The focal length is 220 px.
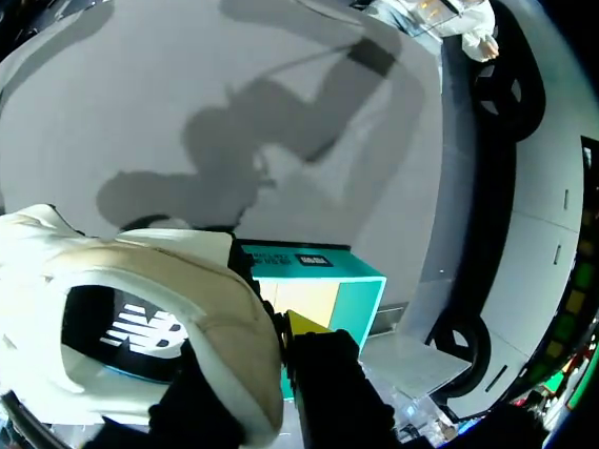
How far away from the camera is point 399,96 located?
441 mm

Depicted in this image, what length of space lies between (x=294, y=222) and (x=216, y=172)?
6.79 inches

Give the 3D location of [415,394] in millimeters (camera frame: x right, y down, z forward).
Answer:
(216, 297, 268)

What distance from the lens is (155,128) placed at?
0.313m

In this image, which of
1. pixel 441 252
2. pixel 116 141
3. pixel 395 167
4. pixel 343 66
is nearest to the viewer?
pixel 116 141

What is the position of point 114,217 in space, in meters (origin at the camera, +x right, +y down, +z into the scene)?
(-0.352, -0.017, 0.318)

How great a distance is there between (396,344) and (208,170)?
0.614 metres

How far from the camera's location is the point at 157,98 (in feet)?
0.982

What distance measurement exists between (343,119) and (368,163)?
0.108 m

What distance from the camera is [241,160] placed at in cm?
37.5

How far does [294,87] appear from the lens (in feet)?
1.219

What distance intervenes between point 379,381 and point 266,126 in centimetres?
53.7

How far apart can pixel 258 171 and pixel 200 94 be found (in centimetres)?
18.7

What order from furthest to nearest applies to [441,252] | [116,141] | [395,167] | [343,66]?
[441,252] → [395,167] → [343,66] → [116,141]

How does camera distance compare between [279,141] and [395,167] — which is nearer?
[279,141]

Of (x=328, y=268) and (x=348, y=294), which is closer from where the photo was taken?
(x=328, y=268)

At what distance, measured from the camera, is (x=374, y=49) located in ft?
1.302

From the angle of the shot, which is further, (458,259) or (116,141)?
(458,259)

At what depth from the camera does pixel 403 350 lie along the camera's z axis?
458 millimetres

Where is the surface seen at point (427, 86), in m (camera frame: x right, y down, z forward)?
(0.372, -0.388, 0.462)

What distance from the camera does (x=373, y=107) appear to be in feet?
1.402

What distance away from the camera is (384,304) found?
1.827ft

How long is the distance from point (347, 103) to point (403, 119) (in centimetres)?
15.9
